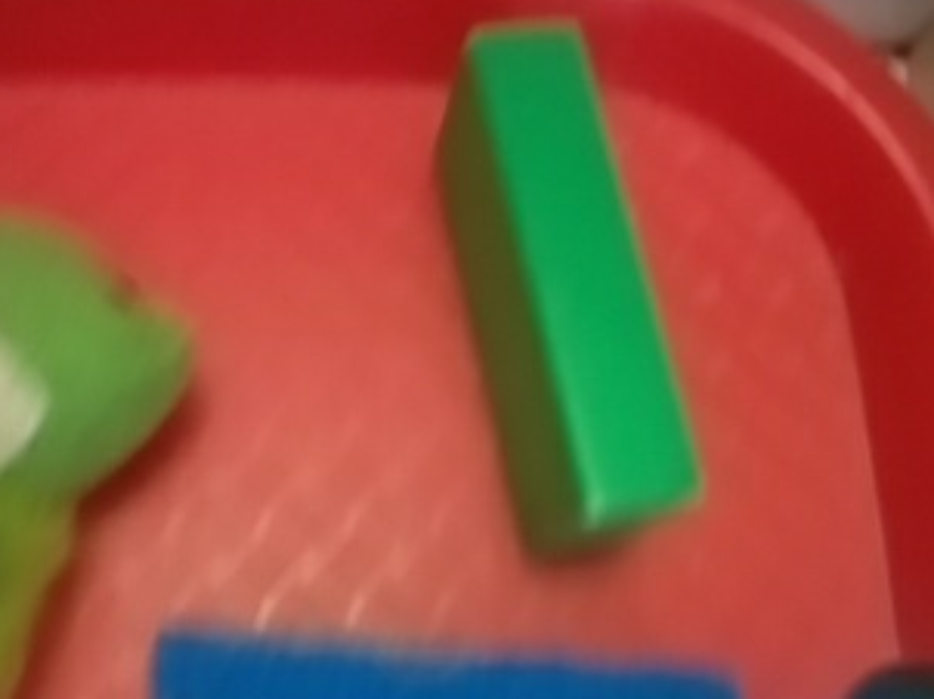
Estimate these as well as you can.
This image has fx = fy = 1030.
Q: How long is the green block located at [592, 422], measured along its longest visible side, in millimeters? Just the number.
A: 63
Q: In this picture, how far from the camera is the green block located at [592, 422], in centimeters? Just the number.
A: 11.2
